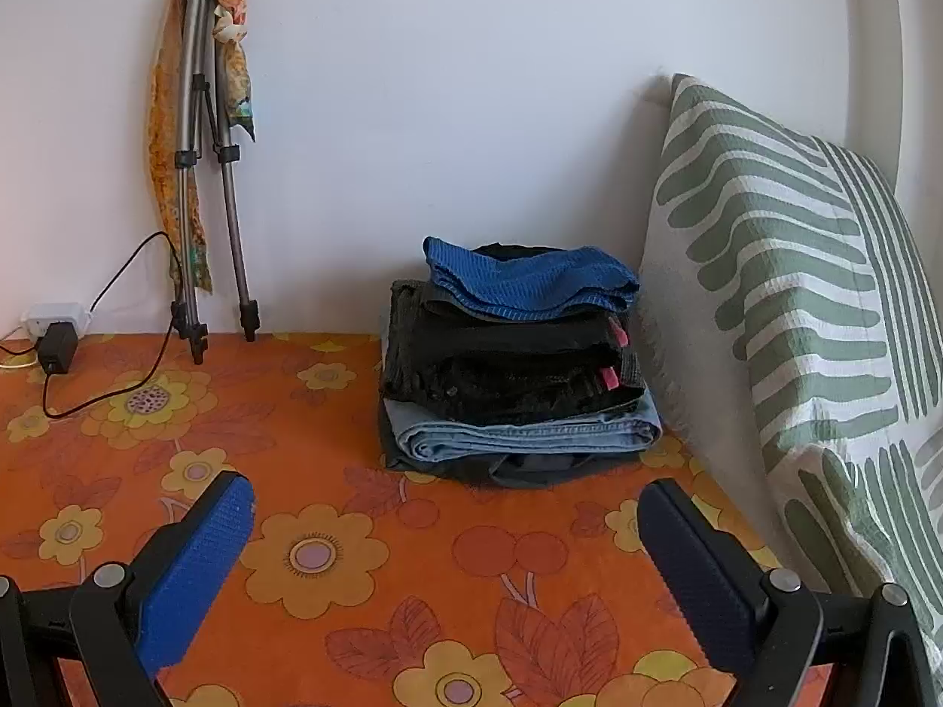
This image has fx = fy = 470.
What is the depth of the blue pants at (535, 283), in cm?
42.9
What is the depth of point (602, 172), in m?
0.573
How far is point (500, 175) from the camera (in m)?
0.561
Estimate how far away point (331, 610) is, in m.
0.251
